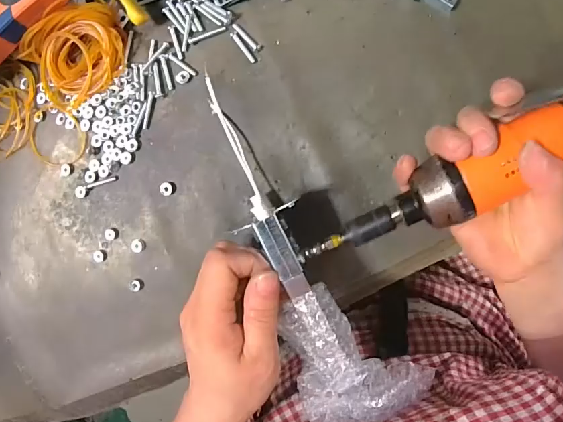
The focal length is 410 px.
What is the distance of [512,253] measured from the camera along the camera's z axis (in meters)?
0.216

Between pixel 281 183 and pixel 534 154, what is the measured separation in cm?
16.4

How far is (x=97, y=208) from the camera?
290 millimetres

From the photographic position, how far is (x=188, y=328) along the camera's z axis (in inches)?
9.02

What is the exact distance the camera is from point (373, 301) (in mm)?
349

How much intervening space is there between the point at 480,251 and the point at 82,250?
0.281 meters

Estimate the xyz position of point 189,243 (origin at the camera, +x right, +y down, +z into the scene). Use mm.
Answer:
(-65, 23, 284)

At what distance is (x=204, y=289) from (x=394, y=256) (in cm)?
13.5

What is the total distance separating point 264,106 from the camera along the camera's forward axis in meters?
0.273

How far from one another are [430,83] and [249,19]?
0.446 ft

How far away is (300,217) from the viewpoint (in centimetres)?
32.8

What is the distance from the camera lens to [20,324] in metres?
0.300

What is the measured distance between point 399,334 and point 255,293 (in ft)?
0.513

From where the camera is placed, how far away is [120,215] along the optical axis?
0.945ft

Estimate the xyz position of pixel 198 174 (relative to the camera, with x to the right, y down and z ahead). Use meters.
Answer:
(-0.058, -0.025, 0.282)

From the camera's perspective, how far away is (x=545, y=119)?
0.177 m

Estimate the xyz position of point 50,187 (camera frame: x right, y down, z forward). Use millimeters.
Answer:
(-185, -17, 291)
